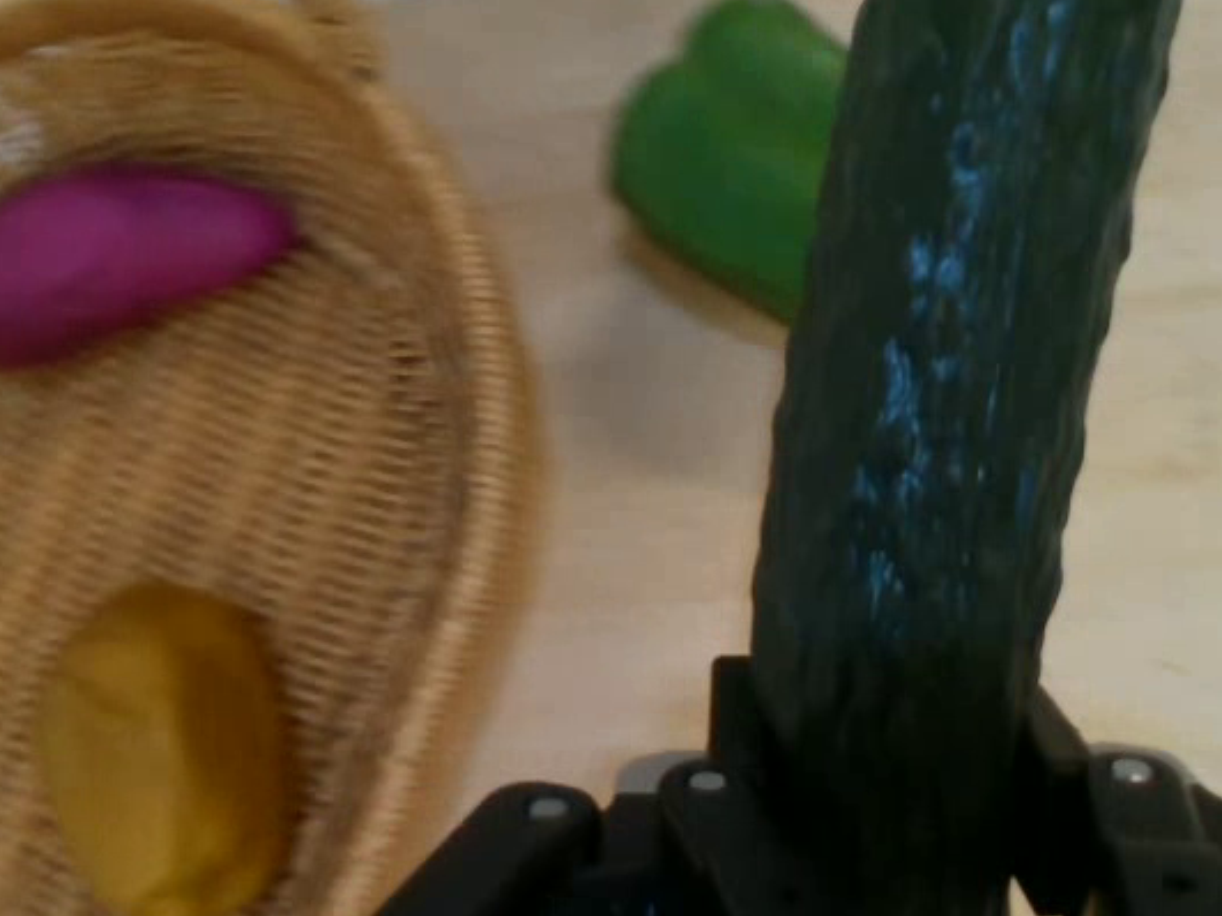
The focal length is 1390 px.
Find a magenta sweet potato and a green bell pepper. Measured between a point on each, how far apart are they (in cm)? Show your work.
Magenta sweet potato: pixel (100, 258), depth ≈ 38.6 cm
Green bell pepper: pixel (737, 134), depth ≈ 32.3 cm
Offset across the image ≈ 17.1 cm
Depth offset = 38.6 - 32.3 = 6.3 cm
Distance = √(offset across the image² + depth offset²) = √(17.1² + 6.3²) = 18.2 cm
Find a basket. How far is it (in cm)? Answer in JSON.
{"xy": [429, 401], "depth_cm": 40.5}
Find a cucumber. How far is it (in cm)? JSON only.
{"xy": [956, 424], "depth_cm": 14.1}
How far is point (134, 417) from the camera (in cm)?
42.8
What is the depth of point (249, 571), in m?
0.412
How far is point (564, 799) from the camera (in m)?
0.136
